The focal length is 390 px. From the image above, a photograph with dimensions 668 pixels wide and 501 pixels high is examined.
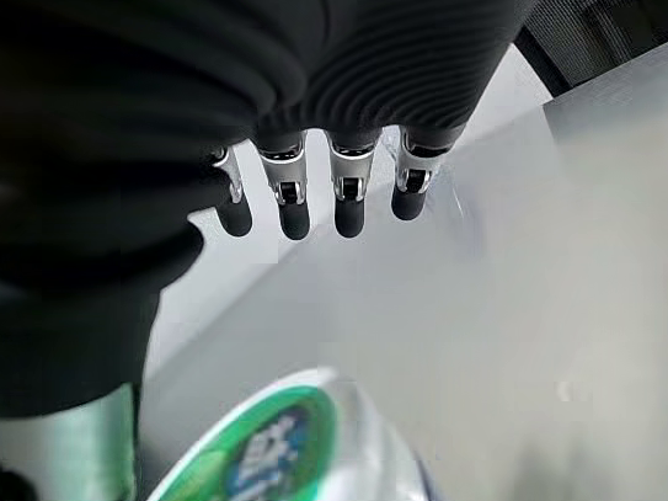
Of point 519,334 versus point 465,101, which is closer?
point 465,101

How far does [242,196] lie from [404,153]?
0.07m

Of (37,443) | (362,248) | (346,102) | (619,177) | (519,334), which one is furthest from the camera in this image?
(362,248)

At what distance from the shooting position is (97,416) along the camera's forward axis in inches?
2.41

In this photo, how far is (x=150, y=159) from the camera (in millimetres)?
53

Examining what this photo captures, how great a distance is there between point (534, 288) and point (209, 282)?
582 mm

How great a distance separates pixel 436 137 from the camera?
10.8 cm

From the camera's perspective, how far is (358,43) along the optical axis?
68mm

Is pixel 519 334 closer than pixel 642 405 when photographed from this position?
No

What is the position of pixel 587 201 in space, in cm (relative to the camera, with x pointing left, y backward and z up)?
(-17.0, -26.0, 3.3)

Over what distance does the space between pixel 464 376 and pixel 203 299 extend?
22.48 inches

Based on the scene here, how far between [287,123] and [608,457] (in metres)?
0.15

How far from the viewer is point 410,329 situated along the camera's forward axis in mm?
260

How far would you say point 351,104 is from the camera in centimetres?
8.6

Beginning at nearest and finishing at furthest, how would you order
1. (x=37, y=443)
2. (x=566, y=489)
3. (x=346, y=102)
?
(x=37, y=443) → (x=346, y=102) → (x=566, y=489)

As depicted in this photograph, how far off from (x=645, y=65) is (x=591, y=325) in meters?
0.36

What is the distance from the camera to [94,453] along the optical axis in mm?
63

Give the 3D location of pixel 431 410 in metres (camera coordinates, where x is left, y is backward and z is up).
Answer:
(-0.049, -0.192, -0.080)

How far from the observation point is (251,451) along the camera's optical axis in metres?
0.08

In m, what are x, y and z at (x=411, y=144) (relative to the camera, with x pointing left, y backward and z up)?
(-0.025, -0.125, 0.034)

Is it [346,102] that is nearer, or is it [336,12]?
[336,12]

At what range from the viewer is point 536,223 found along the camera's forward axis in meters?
0.27

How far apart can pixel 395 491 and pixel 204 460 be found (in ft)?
0.13
